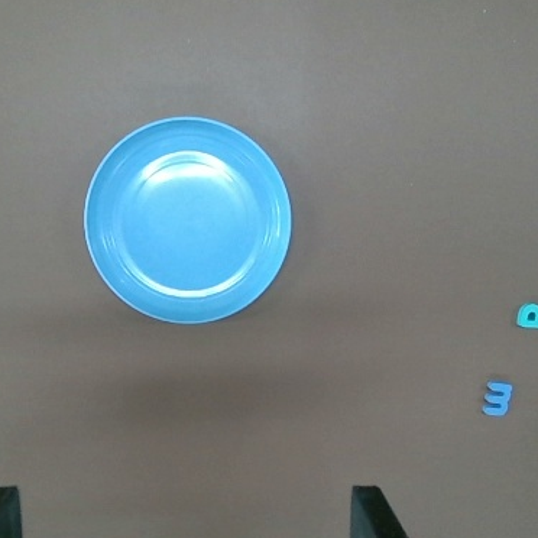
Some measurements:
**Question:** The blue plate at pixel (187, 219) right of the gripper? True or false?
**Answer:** False.

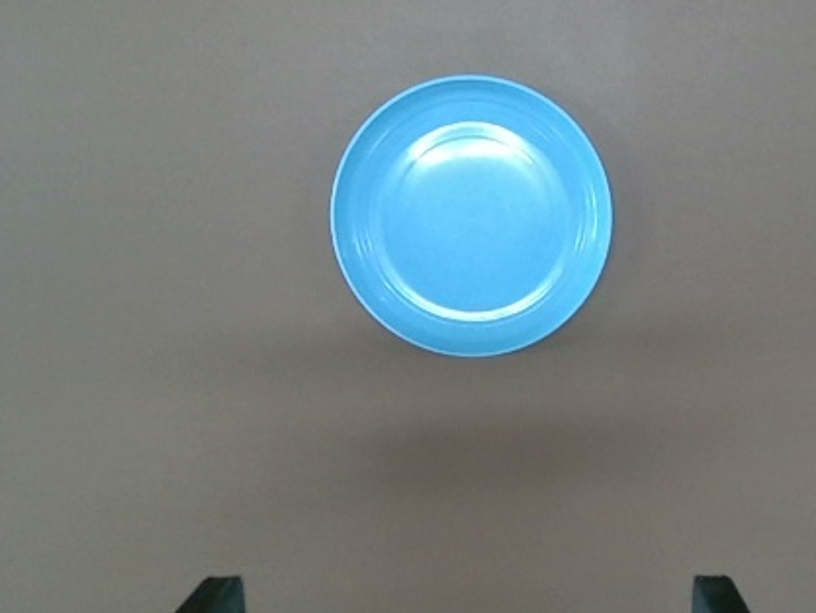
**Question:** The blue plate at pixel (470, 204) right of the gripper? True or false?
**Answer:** False.

